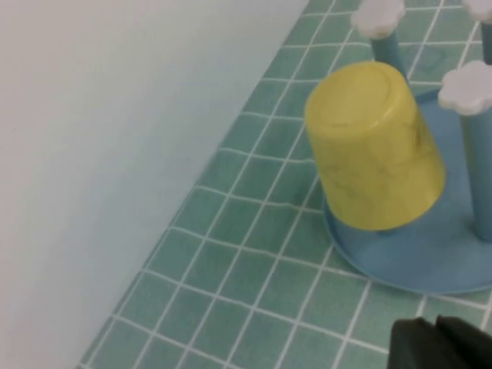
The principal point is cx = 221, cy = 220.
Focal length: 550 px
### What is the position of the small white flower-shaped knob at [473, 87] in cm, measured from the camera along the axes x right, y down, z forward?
12.3, -6.6, 26.9

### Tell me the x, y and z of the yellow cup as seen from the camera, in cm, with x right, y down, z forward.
8.5, -3.5, 29.8

